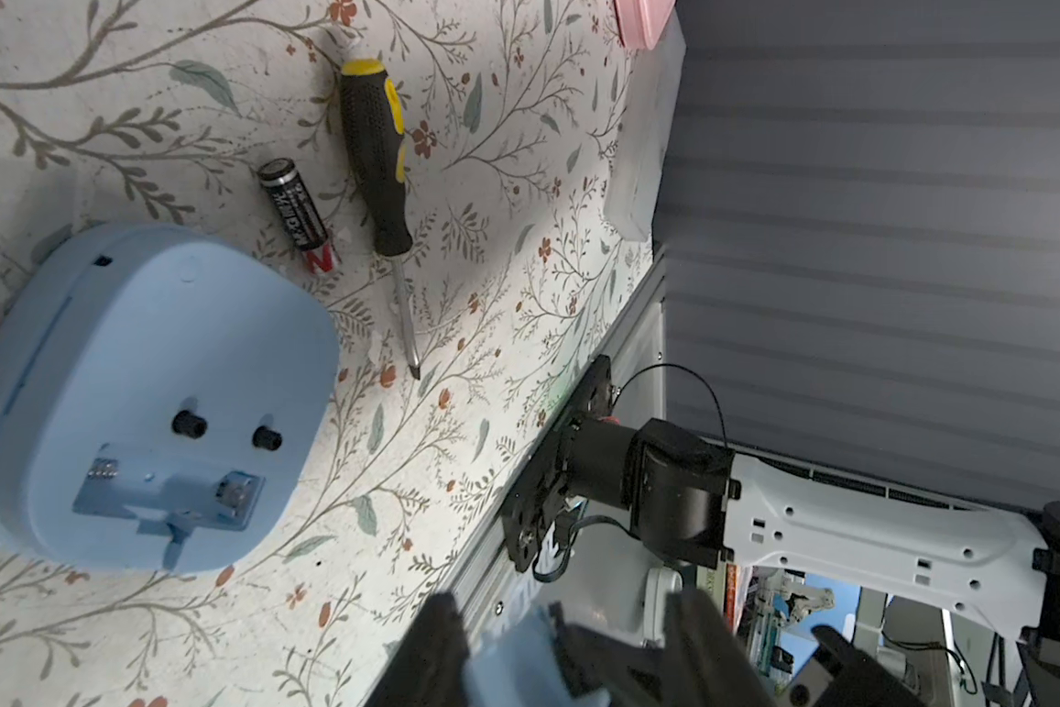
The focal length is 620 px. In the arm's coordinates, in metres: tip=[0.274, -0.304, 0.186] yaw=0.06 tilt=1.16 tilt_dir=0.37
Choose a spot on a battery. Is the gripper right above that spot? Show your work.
Battery: pixel (297, 215)
Going straight down, the gripper lands at: (68, 453)
Gap right in the picture ≈ 0.097 m
Gap up in the picture ≈ 0.043 m
Picture right, in the arm's axes = (cos(yaw), sin(yaw)) = (cos(0.06), sin(0.06)) = (0.998, 0.060)
Picture up, in the arm's axes = (-sin(yaw), cos(yaw)) = (-0.060, 0.998)
Move = gap right * picture right + gap up * picture up = 0.097 * (0.998, 0.060) + 0.043 * (-0.060, 0.998) = (0.094, 0.049) m
Goal = tip + move = (0.274, -0.304) + (0.094, 0.049) = (0.368, -0.255) m
Length of the move = sqrt(0.094^2 + 0.049^2) = 0.106 m
Lined up (within 0.02 m)? 0.106 >= 0.02, so no
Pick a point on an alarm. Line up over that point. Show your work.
Alarm: pixel (137, 391)
Going straight down, the gripper lands at: (68, 453)
Gap right in the picture ≈ 0.018 m
Gap up in the picture ≈ 0.009 m
Picture right, in the arm's axes = (cos(yaw), sin(yaw)) = (cos(0.06), sin(0.06)) = (0.998, 0.060)
Picture up, in the arm's axes = (-sin(yaw), cos(yaw)) = (-0.060, 0.998)
Move = gap right * picture right + gap up * picture up = 0.018 * (0.998, 0.060) + 0.009 * (-0.060, 0.998) = (0.017, 0.010) m
Goal = tip + move = (0.274, -0.304) + (0.017, 0.010) = (0.291, -0.294) m
Length of the move = sqrt(0.017^2 + 0.010^2) = 0.01972 m
Lined up before the move (within 0.02 m)? 0.01972 < 0.02, so yes
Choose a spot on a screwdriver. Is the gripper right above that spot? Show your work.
Screwdriver: pixel (381, 180)
Going straight down, the gripper lands at: (68, 453)
Gap right in the picture ≈ 0.136 m
Gap up in the picture ≈ 0.055 m
Picture right, in the arm's axes = (cos(yaw), sin(yaw)) = (cos(0.06), sin(0.06)) = (0.998, 0.060)
Picture up, in the arm's axes = (-sin(yaw), cos(yaw)) = (-0.060, 0.998)
Move = gap right * picture right + gap up * picture up = 0.136 * (0.998, 0.060) + 0.055 * (-0.060, 0.998) = (0.132, 0.063) m
Goal = tip + move = (0.274, -0.304) + (0.132, 0.063) = (0.406, -0.241) m
Length of the move = sqrt(0.132^2 + 0.063^2) = 0.146 m
Lined up (within 0.02 m)? 0.146 >= 0.02, so no
